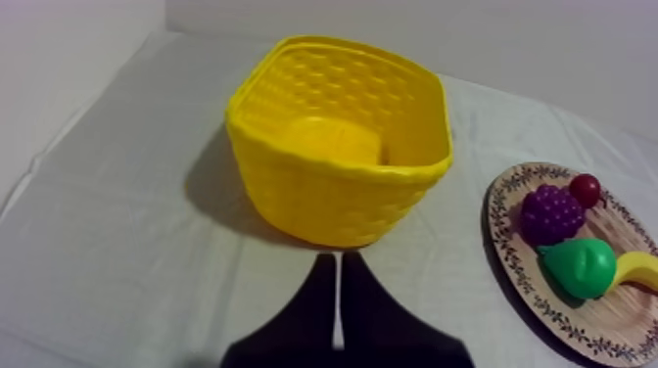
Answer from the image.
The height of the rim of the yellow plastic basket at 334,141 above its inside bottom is 11.3 centimeters.
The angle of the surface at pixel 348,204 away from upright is 8°.
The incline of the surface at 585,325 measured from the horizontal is 10°.
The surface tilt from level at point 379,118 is 73°.
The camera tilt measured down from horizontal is 43°.
